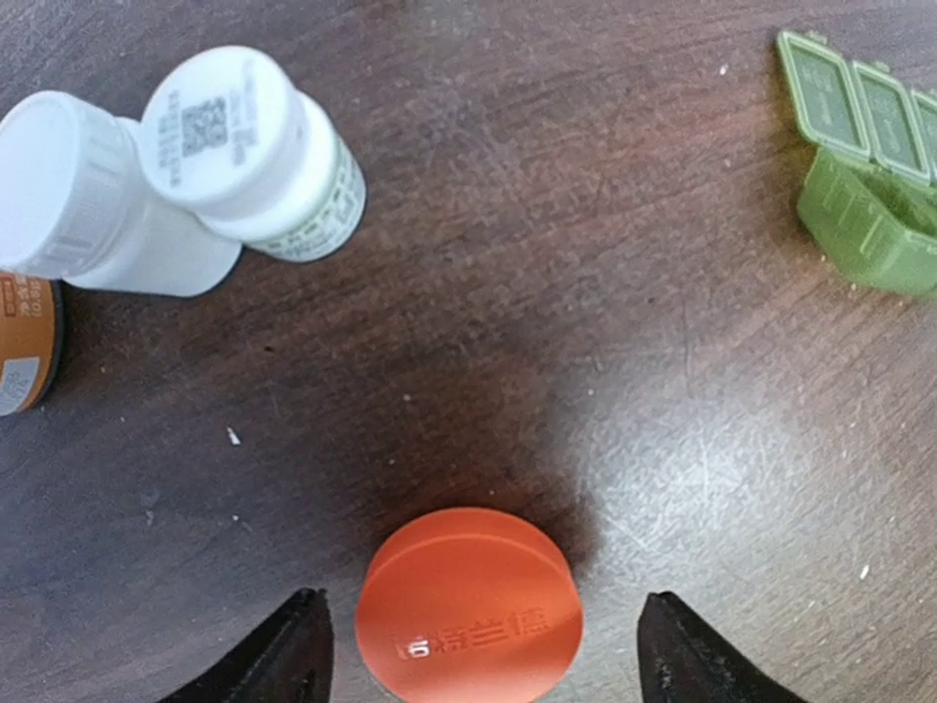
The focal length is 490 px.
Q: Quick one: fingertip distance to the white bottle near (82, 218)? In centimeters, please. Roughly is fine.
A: 10 cm
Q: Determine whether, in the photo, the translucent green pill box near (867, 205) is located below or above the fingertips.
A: above
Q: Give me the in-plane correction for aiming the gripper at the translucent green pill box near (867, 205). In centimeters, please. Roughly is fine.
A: 8 cm to the right / 9 cm up
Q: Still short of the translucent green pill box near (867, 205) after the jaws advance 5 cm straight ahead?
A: no
